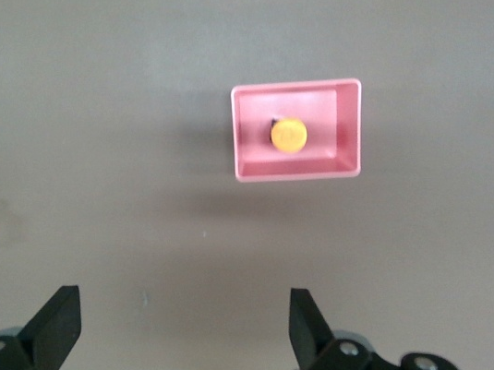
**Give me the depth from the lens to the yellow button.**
0.397m.

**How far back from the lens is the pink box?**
0.466m.

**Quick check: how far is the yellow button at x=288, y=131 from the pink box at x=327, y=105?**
0.103m.

